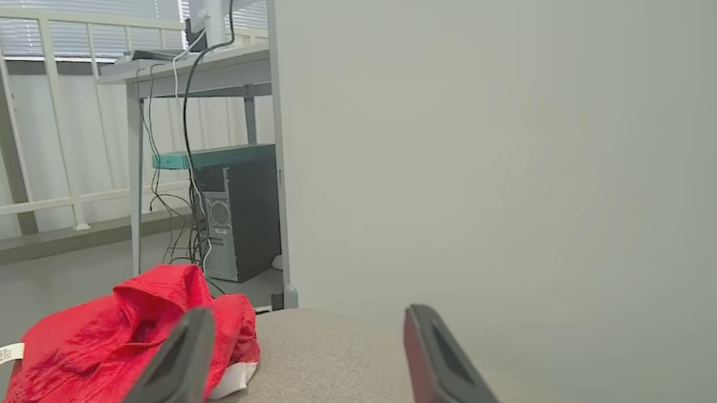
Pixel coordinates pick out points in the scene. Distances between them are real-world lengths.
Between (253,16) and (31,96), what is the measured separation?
1.148m

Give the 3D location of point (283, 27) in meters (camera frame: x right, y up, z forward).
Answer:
(-0.141, 0.321, 0.884)

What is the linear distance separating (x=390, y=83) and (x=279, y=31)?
0.268 metres

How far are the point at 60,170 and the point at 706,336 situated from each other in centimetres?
194.7

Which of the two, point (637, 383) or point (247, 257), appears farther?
point (247, 257)

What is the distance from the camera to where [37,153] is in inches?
64.58

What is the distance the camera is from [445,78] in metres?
0.711

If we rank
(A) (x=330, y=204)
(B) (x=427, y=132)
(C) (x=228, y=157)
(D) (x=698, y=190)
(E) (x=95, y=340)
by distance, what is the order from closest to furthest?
1. (E) (x=95, y=340)
2. (D) (x=698, y=190)
3. (B) (x=427, y=132)
4. (A) (x=330, y=204)
5. (C) (x=228, y=157)

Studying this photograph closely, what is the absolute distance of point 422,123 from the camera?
29.47 inches

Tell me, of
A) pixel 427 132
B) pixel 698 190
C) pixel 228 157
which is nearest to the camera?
pixel 698 190

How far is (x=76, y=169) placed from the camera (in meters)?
1.747

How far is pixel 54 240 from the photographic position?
1.644 m

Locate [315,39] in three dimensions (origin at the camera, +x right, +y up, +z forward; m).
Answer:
(-0.077, 0.282, 0.845)

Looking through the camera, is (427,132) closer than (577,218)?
No

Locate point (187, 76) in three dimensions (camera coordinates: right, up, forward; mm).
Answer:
(-395, 288, 1071)

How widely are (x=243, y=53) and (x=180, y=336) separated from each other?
906 mm

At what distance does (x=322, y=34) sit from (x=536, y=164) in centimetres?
41.9

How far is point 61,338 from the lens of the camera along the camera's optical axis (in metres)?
0.341

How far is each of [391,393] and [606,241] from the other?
0.367 m

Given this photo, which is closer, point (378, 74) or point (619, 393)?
point (619, 393)

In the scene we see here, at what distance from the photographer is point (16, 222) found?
1.642 m

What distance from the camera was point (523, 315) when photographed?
0.693 m

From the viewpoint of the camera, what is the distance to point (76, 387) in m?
0.323
